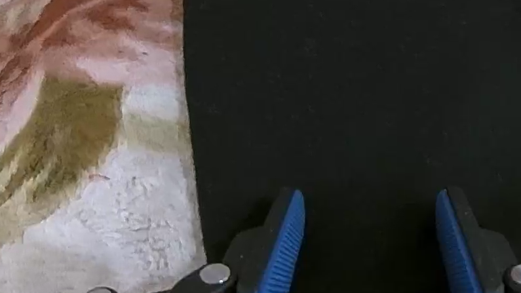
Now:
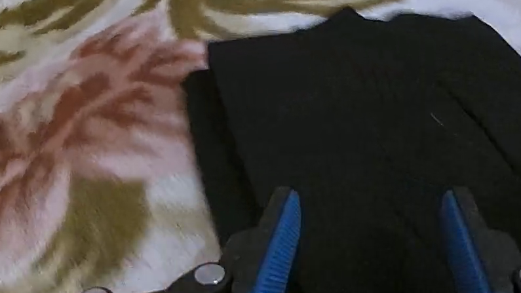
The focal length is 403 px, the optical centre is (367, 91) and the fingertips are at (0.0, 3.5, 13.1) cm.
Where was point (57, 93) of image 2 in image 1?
out of view
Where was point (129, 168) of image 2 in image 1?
[107, 72]
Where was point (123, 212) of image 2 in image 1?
[91, 118]
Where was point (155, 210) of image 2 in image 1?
[126, 119]
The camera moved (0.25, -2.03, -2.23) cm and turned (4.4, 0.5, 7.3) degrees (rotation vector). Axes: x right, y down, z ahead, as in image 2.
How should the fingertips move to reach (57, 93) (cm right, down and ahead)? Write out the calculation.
Match in image 1: out of view, so can't triangulate
Estimated depth: about 21.0 cm
Right of the camera: about -20.6 cm
Down from the camera: about 0.1 cm
Offset = (right, down, depth) - fingertips = (-20.6, 0.1, 21.0) - (0.0, 3.5, 13.1) = (-20.6, -3.4, 7.9) cm
Between the fingers? no
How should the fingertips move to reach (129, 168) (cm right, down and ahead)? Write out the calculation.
Match in image 1: (107, 72)
Lens distortion: too large to triangulate
Estimated depth: about 17.5 cm
Right of the camera: about -12.0 cm
Down from the camera: about 3.9 cm
Offset = (right, down, depth) - fingertips = (-12.0, 3.9, 17.5) - (0.0, 3.5, 13.1) = (-12.0, 0.4, 4.4) cm
Between the fingers? no
